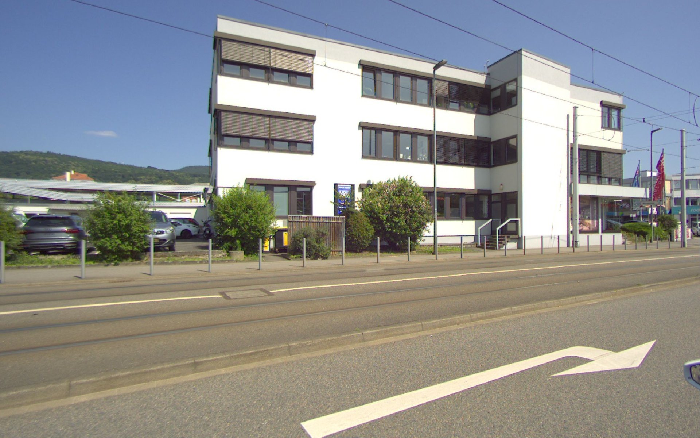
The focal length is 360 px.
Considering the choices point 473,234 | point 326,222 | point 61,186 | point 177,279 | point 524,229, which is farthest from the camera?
point 61,186

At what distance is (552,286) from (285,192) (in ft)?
46.3

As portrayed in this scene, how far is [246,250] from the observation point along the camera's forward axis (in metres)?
14.8

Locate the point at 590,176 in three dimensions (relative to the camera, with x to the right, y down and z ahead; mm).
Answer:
(20194, -3654, 30531)

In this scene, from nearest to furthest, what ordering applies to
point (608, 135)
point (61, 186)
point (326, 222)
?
point (326, 222)
point (608, 135)
point (61, 186)

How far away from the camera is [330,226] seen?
1626 centimetres

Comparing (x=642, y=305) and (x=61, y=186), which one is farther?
(x=61, y=186)

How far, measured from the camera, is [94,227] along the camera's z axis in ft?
36.6

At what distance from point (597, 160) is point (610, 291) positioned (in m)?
24.5

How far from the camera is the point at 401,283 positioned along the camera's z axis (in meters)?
8.17

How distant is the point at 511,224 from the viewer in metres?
23.1

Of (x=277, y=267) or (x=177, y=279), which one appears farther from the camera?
(x=277, y=267)

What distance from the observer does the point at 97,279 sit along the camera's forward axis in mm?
8507

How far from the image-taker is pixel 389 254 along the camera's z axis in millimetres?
16102

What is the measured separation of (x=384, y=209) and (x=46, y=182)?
68797 millimetres

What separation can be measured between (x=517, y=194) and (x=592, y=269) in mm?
12336

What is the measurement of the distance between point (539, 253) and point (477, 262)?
5920 millimetres

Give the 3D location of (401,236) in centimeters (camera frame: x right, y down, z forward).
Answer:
(241, 72, 1783)

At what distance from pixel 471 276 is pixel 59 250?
1517cm

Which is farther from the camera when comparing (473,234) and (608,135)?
(608,135)

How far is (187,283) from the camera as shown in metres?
7.95

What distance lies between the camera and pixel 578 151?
30169 millimetres

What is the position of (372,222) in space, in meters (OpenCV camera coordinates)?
(0.97, 0.06, 17.42)
